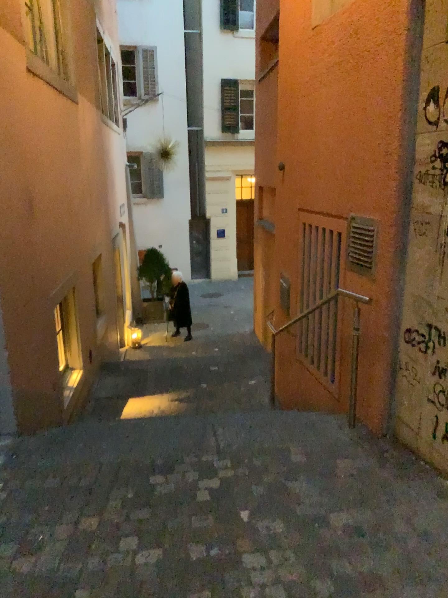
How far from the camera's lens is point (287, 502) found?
7.77 ft

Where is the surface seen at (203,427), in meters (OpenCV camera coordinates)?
(-0.13, 0.88, 3.23)

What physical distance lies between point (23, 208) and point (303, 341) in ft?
8.06

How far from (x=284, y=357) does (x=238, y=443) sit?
1.66 m

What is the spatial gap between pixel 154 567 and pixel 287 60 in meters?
3.95

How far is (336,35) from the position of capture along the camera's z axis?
3291 millimetres

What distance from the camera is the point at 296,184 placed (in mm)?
4297

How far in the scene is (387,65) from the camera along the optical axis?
8.82 feet

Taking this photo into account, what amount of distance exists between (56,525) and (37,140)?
2.92 m

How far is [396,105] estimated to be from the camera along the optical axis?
2627 millimetres

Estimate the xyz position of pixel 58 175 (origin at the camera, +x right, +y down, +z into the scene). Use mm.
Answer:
(-1474, -1048, 4449)

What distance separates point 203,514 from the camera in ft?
7.54

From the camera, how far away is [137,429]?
10.7ft

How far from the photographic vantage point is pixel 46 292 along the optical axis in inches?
152

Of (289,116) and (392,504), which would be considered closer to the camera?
(392,504)

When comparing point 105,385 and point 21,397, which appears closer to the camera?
point 21,397

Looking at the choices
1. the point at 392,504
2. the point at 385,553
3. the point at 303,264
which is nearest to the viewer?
the point at 385,553

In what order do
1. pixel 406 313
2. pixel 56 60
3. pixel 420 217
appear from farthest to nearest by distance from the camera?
pixel 56 60 → pixel 406 313 → pixel 420 217

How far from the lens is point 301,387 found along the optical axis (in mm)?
4410

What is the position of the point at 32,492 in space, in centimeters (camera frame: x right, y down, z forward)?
(-97, 102, 252)

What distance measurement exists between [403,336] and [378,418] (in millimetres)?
564

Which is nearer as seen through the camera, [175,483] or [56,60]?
[175,483]

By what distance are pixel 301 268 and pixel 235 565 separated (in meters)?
2.70
